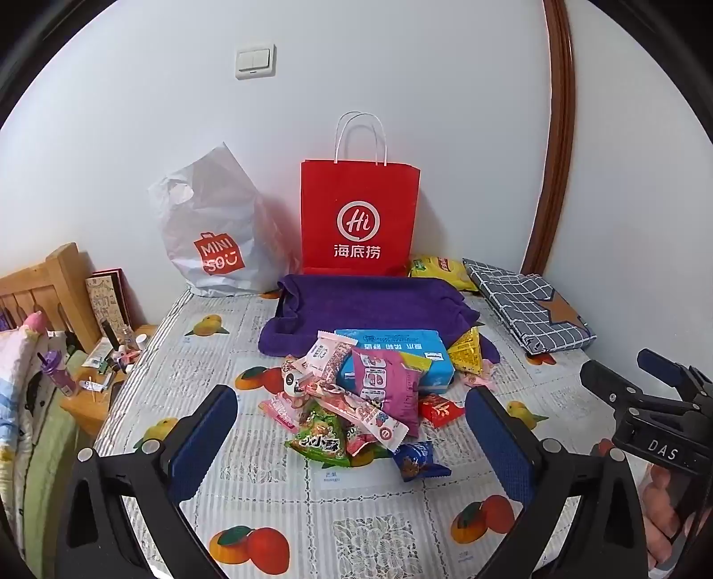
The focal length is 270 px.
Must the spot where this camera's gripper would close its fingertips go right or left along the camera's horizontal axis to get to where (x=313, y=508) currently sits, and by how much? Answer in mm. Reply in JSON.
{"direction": "left", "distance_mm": 38}

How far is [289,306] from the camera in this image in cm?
50.7

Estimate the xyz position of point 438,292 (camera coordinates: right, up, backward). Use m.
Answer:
(0.178, 0.035, -0.543)

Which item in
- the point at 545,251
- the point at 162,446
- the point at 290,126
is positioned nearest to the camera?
the point at 162,446

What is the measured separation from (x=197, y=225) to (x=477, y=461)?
1.871 feet

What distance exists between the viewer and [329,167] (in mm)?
456

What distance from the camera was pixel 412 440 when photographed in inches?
11.92

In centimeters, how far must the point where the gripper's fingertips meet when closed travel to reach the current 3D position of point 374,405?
17.6

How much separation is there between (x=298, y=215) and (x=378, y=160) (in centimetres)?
22.5

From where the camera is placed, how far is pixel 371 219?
1.700 feet

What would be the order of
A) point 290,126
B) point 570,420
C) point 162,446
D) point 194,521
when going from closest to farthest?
point 162,446 → point 194,521 → point 570,420 → point 290,126

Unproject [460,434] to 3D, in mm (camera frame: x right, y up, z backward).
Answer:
(139, -158, -305)

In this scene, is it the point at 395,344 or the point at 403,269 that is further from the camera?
the point at 403,269

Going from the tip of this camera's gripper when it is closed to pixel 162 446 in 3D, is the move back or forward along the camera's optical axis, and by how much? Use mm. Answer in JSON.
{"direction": "back", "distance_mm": 70}

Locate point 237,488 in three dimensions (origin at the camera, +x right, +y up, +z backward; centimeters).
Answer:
(-12.2, -19.0, -22.9)

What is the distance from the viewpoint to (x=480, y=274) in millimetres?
592

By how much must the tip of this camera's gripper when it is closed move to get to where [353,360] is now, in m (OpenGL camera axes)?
(0.003, -0.022, -0.177)

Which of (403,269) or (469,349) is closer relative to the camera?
(469,349)

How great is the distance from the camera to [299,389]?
292 mm

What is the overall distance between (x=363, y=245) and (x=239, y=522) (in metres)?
0.510

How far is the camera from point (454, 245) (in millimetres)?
693

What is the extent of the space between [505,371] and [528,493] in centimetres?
41.1

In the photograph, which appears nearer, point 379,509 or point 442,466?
point 379,509

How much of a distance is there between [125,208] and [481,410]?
0.845m

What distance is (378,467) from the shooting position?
10.46 inches

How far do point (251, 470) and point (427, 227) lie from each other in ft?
2.097

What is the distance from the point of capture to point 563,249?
0.596 m
